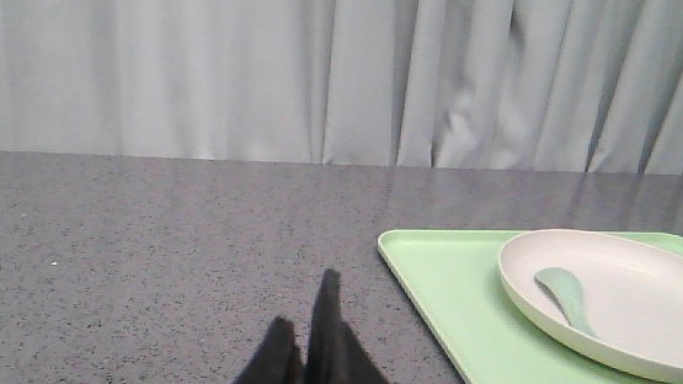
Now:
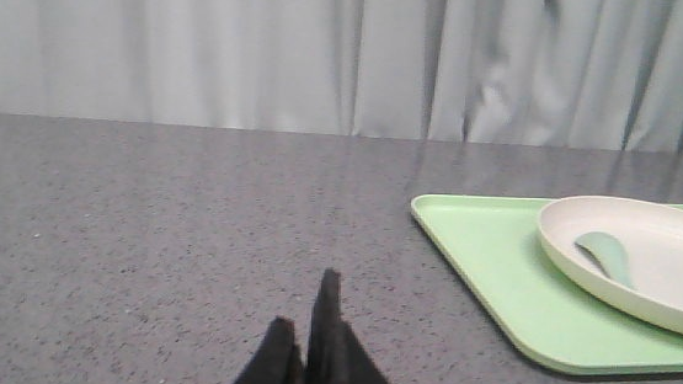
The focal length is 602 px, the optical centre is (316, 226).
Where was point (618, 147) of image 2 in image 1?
[581, 168]
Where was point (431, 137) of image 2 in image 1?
[400, 163]
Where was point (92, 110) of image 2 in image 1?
[62, 144]
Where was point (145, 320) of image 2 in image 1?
[111, 381]
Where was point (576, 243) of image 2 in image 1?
[535, 278]
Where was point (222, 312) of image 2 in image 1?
[187, 367]
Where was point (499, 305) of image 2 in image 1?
[459, 349]
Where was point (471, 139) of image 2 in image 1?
[439, 165]
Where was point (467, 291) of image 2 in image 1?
[429, 334]
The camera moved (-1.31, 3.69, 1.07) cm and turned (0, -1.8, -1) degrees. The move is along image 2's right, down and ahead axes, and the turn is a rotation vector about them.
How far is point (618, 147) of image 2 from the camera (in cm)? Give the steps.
Same point in image 1: (581, 168)
Lens distortion: small
With the camera's turn undone = (581, 168) rotated by (0, 1.8, 1) degrees = (605, 172)
Parallax in y = 172 − 147 = 25 px
Pixels from centre = 172 − 226 = -54 px
Depth = (focal length × move down − pixels from centre × move ahead) ÷ parallax = (602 × 3.69 − (-54) × 1.07) ÷ 25 = (2221.38 − (-57.78)) ÷ 25 = 2279.16 ÷ 25 = 91.2 cm
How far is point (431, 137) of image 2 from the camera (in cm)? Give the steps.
Same point in image 1: (400, 163)
Lens distortion: small
With the camera's turn undone = (400, 163) rotated by (0, 1.8, 1) degrees = (420, 164)
Parallax in y = 164 − 137 = 27 px
Pixels from centre = 164 − 226 = -62 px
Depth = (focal length × move down − pixels from centre × move ahead) ÷ parallax = (602 × 3.69 − (-62) × 1.07) ÷ 27 = (2221.38 − (-66.34)) ÷ 27 = 2287.72 ÷ 27 = 84.7 cm
